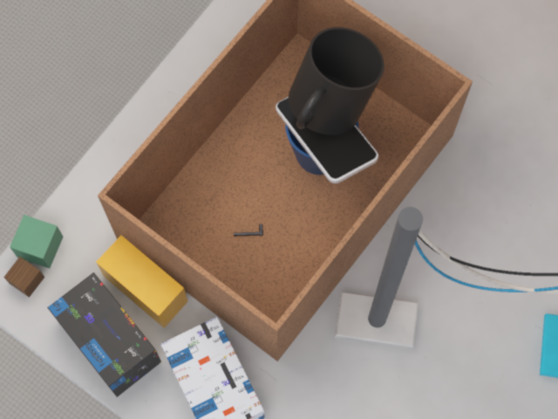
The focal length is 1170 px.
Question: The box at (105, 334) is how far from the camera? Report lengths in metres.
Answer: Around 1.39 m.

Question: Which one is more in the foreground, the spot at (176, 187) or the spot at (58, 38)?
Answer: The spot at (176, 187), by the look of it.

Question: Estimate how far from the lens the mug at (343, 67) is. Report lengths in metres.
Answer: Close to 1.43 m.

